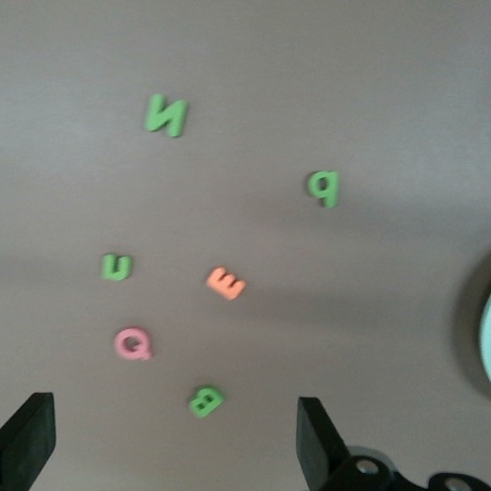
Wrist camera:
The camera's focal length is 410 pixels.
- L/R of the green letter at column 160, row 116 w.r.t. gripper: left
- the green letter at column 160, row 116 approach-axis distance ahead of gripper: 21 cm
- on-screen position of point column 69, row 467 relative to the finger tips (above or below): below
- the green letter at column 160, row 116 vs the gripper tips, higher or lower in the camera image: higher
